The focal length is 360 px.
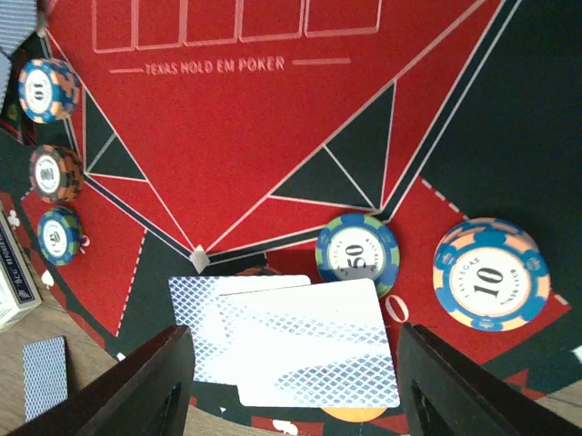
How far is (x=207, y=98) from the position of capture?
0.197m

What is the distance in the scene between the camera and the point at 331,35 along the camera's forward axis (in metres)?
0.165

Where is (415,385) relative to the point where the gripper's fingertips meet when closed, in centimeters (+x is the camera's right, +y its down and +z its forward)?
(3.0, 0.8, -0.7)

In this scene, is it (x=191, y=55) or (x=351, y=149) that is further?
(x=191, y=55)

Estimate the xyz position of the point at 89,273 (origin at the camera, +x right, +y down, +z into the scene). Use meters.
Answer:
(-0.146, 0.041, 0.257)

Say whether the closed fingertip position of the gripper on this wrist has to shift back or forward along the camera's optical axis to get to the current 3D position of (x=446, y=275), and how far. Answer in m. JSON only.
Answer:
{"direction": "forward", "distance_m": 0.048}

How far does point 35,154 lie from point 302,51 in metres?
0.201

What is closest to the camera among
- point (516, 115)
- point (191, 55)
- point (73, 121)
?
point (516, 115)

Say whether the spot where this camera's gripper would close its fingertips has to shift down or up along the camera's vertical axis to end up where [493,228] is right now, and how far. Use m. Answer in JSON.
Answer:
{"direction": "up", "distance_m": 0.030}

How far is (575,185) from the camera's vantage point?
0.133m

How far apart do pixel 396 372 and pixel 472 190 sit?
0.303 ft

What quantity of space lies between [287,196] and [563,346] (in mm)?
134

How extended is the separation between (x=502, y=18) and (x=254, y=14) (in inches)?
4.45

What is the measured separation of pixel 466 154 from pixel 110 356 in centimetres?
27.1

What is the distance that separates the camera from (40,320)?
0.295m

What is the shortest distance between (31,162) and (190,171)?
0.429ft

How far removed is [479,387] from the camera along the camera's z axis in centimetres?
6.0

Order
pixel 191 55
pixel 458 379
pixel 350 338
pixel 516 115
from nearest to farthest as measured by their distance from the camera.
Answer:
1. pixel 458 379
2. pixel 516 115
3. pixel 350 338
4. pixel 191 55

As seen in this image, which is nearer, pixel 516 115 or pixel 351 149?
pixel 516 115

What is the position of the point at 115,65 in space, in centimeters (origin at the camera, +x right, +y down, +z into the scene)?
(-11.0, -9.7, 22.3)

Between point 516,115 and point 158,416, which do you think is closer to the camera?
point 158,416

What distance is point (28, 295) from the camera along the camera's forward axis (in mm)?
283

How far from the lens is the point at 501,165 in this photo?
0.468ft

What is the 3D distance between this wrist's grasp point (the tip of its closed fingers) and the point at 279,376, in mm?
92

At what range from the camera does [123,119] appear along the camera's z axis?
0.741 ft

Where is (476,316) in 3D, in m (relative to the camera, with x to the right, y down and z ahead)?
(0.075, 0.040, 0.141)

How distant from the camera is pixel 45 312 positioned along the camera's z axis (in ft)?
0.952
